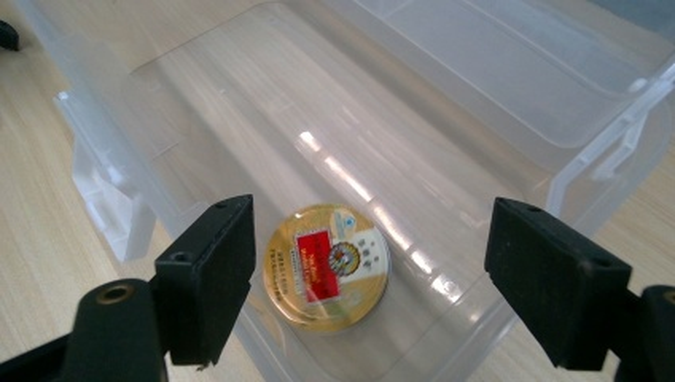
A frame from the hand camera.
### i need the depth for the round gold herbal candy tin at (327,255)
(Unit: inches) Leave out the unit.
7.5

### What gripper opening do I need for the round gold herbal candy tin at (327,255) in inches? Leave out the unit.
2.8

